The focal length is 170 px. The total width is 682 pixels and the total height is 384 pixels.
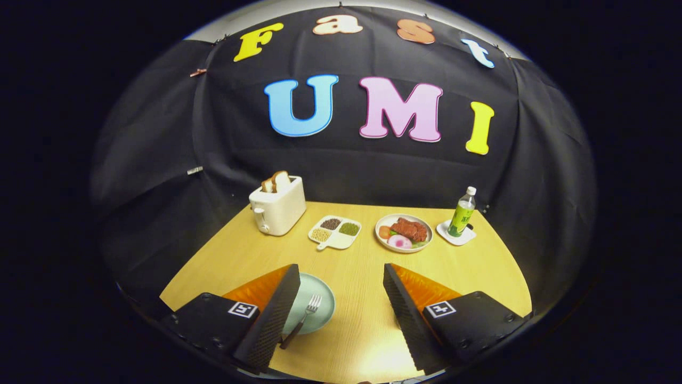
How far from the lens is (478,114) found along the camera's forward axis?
555 mm

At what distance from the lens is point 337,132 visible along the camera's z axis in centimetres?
69.5

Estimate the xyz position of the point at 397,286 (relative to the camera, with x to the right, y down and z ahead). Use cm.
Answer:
(3.5, 6.9, 10.2)

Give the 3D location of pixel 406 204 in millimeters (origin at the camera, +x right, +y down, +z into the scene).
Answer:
(301, 31, 830)

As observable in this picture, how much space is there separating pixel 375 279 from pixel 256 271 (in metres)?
0.337

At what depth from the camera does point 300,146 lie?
741 millimetres

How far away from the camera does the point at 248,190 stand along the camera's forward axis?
883 millimetres

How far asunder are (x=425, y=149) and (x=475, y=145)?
0.283 metres

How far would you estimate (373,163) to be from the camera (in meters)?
0.749

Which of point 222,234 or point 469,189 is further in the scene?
point 222,234

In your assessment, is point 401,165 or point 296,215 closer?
point 296,215

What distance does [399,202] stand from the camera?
829mm

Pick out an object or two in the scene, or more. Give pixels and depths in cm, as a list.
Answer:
- fork (303, 318): 28.6 cm
- table (362, 320): 28.8 cm
- pale green plate (319, 298): 34.3 cm
- green bottle (462, 213): 48.5 cm
- white toaster (278, 208): 54.3 cm
- white coaster (460, 241): 51.2 cm

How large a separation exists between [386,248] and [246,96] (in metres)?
0.986

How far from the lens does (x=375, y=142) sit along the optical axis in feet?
2.301

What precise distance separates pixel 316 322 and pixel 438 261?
1.285 feet

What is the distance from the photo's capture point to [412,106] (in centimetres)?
59.8

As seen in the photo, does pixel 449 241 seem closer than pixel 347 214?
Yes
